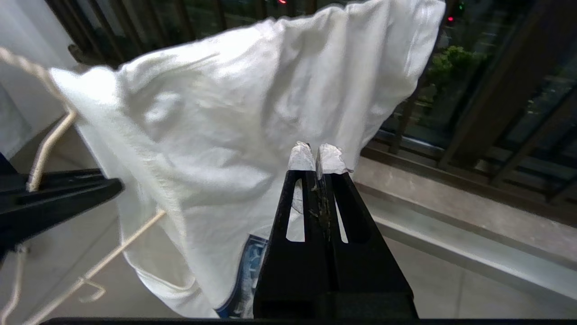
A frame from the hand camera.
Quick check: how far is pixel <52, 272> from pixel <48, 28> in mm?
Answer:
907 mm.
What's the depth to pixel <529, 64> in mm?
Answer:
521 mm.
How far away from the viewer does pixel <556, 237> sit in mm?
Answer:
699 mm.
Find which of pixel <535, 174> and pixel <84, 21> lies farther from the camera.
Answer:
Pixel <84, 21>.
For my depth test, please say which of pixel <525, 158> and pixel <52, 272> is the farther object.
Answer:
Pixel <52, 272>.
